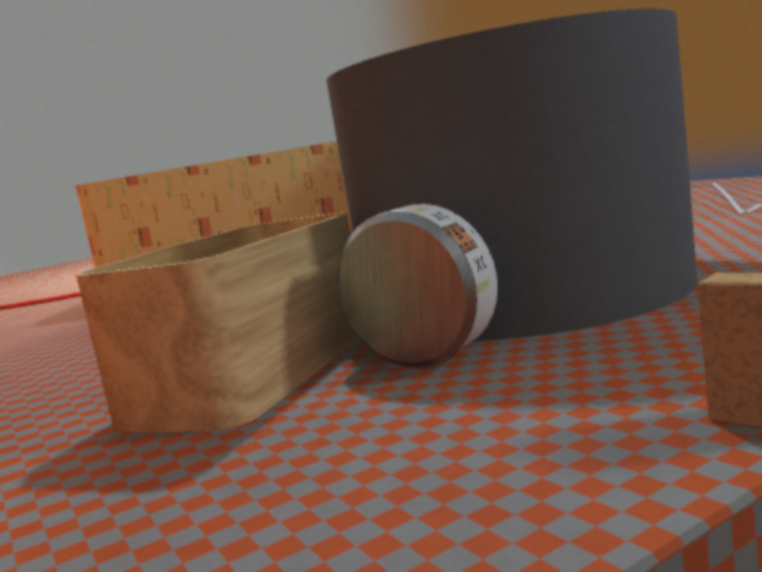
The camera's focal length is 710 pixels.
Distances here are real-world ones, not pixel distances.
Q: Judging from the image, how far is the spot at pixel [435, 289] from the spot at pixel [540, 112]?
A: 11.3 cm
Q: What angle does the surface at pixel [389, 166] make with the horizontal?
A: 90 degrees
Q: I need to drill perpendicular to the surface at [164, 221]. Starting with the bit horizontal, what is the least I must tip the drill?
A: 0 degrees
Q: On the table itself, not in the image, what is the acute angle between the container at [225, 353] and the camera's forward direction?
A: 23 degrees
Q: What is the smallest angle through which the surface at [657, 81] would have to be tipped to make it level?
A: 90 degrees
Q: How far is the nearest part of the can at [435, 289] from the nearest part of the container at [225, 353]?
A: 1.9 cm
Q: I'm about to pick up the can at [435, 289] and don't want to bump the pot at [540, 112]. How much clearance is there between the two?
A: 1.7 cm
